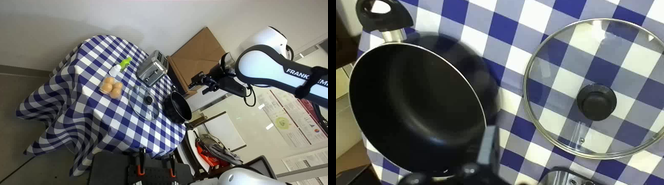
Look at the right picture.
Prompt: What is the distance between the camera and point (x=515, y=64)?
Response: The depth is 51.9 cm.

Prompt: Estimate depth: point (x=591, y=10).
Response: Somewhere near 44.4 cm.

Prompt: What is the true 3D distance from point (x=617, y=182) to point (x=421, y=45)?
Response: Best guess: 41.8 cm.

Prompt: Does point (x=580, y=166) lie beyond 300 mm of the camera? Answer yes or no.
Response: Yes.

